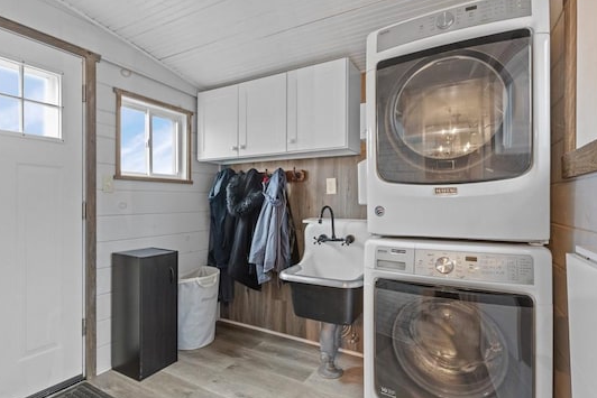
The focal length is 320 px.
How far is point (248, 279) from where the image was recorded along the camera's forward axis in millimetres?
2603

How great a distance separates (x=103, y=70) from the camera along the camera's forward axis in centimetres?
214

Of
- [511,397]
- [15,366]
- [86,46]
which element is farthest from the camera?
[86,46]

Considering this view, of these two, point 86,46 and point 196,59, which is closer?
point 86,46

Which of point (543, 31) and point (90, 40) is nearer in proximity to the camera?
point (543, 31)

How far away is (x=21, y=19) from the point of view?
5.75ft

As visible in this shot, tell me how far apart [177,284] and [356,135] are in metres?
1.67

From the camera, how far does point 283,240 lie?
98.1 inches

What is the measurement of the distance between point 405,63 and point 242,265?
1889 millimetres

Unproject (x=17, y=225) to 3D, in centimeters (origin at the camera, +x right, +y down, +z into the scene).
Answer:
(-155, 15, 170)

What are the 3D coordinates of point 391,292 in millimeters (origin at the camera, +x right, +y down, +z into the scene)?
(367, 373, 1268)

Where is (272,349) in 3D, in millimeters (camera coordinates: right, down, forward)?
(-208, 1176, 2435)

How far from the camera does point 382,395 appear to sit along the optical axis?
1.28 metres

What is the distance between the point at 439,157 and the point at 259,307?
209 centimetres

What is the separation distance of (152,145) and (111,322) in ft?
4.45

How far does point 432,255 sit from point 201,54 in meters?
2.10

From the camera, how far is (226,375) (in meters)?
2.05

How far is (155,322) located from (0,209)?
3.53 feet

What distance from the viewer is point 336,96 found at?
2185 millimetres

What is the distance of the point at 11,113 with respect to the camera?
5.67 ft

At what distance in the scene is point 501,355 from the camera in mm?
1109

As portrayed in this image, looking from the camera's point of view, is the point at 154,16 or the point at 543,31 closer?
the point at 543,31

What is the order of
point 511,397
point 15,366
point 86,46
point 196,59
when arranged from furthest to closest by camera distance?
point 196,59, point 86,46, point 15,366, point 511,397
